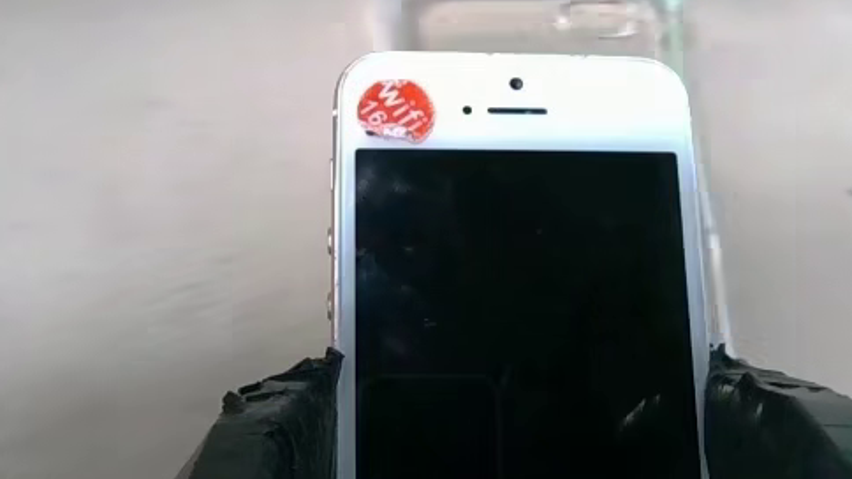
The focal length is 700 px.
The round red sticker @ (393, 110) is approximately 1.2 cm in width.
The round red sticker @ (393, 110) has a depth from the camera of 11.1 cm.
